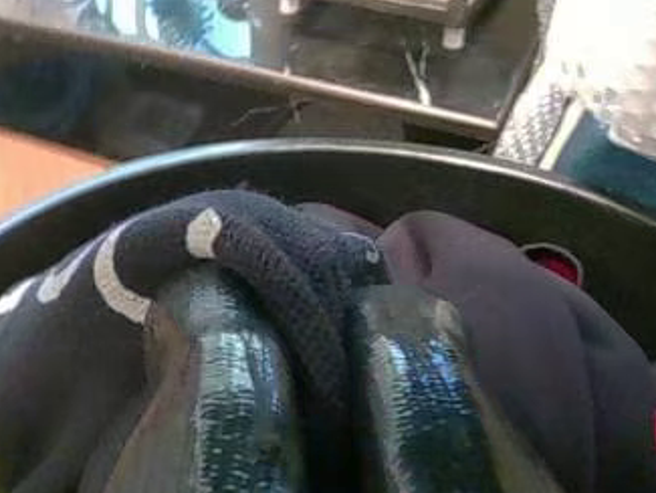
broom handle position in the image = not found
camera range to the spot at 245,308 = 80 millimetres
straight-line distance the dark garment at 243,269 to the spot at 93,257 = 45 millimetres
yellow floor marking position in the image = not in view
